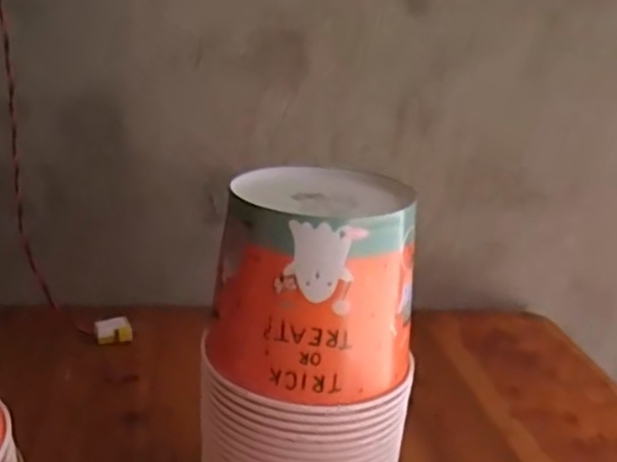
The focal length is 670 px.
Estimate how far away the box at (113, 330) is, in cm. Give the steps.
Edges: (94, 330), (132, 330)
True size ≈ 4.9 cm
Size in the image = 132 − 94 = 38 px
Distance from the camera = focal length × true size / size in the image = 670 × 4.9 / 38 = 86.4 cm
